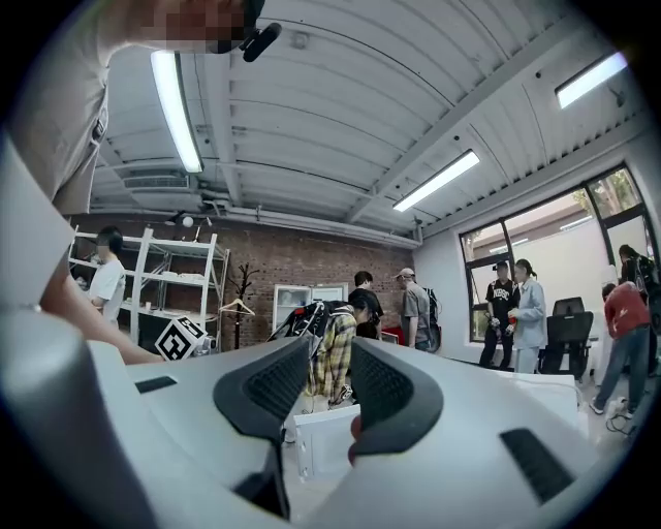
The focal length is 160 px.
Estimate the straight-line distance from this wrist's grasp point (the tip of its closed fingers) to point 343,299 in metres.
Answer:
1.630

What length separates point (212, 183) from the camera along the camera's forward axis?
1.914 m

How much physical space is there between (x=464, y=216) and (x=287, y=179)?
322.2 centimetres

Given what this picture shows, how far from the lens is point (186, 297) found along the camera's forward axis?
182.8cm

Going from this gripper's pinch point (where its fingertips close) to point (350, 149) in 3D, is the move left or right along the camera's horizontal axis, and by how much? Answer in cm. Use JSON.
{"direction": "right", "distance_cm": 23.4}

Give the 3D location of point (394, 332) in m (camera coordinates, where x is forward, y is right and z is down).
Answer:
(2.717, 1.211, 1.328)

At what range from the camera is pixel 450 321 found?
2.646 meters

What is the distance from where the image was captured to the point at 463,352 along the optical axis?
225.0 cm

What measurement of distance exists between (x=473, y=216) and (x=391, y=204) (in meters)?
1.639

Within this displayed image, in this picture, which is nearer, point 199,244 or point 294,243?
point 199,244

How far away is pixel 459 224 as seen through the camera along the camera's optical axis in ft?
8.718

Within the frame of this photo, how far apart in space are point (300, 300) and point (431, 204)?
2760mm

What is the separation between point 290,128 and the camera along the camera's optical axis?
1.275m

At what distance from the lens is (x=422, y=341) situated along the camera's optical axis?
142.3 cm

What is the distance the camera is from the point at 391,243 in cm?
330.4

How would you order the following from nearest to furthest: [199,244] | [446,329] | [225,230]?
1. [199,244]
2. [225,230]
3. [446,329]

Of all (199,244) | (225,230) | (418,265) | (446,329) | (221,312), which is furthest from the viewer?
(418,265)

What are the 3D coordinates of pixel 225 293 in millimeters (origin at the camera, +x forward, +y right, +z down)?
(2099, -1602, 478)

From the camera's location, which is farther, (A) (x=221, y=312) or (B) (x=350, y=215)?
(B) (x=350, y=215)

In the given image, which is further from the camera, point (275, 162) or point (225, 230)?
point (225, 230)

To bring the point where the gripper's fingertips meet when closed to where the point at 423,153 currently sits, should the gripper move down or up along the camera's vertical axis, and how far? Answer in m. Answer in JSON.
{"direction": "up", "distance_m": 1.185}

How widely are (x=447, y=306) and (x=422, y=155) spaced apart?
2.924m

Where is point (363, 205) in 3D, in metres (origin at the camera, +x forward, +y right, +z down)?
(2.382, 0.518, -0.922)

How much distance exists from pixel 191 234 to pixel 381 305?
12.337 feet

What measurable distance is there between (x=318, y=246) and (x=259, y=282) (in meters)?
1.202

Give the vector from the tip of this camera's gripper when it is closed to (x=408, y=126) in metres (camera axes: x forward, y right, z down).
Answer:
(1.074, 0.795, -1.432)

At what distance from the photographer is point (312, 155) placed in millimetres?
1632
